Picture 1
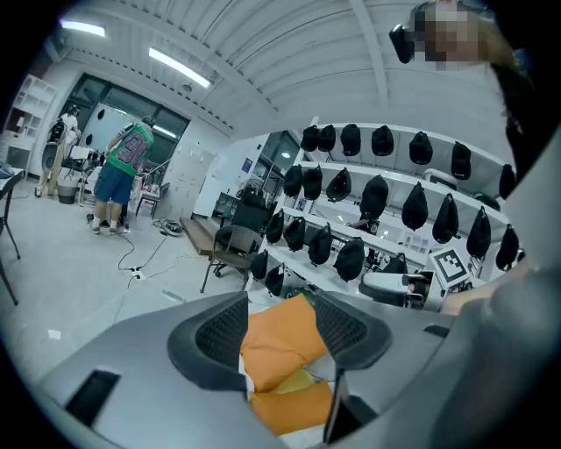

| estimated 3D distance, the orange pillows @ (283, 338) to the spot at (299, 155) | 4.3 feet |
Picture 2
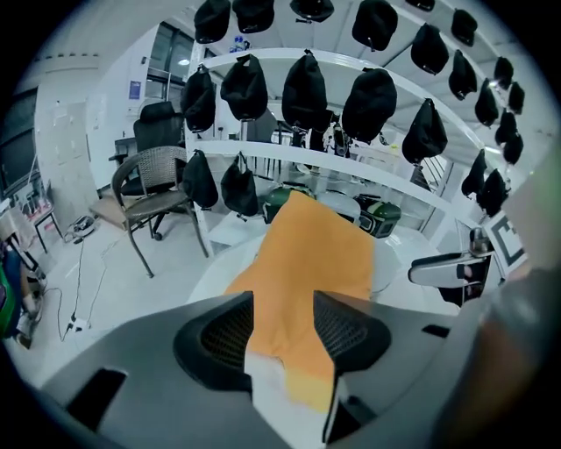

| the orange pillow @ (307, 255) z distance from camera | 1.0 feet |
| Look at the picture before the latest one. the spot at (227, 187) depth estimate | 12.5 feet |
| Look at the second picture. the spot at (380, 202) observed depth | 2.6 feet |
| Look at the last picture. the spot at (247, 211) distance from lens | 1.7 feet |
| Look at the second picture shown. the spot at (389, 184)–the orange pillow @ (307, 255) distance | 1.5 feet |
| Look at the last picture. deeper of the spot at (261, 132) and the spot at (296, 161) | The spot at (261, 132) |
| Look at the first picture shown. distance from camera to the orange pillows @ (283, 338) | 1.7 feet |
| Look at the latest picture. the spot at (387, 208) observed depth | 2.5 feet |
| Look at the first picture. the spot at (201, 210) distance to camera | 10.2 feet |
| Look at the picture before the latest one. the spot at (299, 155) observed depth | 3.6 feet |
